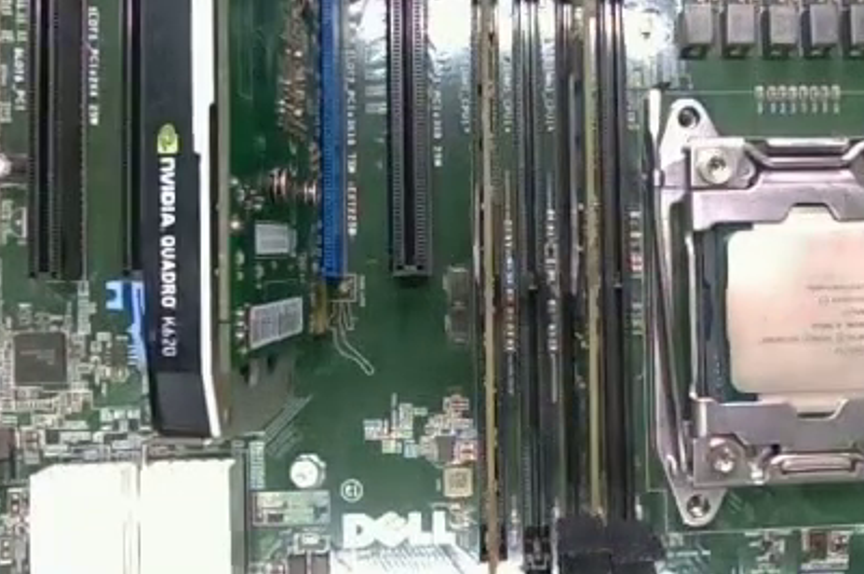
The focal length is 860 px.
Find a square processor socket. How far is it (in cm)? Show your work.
Location: (817, 283)
Opposite edges: (815, 210), (815, 411)
Size in the image = 411 − 210 = 201 px
Physical size ≈ 4.8 cm
Distance from the camera = focal length × physical size ÷ size in the image = 860 × 4.8 ÷ 201 = 20.5 cm
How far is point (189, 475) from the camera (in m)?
0.192
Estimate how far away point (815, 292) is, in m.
0.204
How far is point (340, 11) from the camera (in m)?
0.204
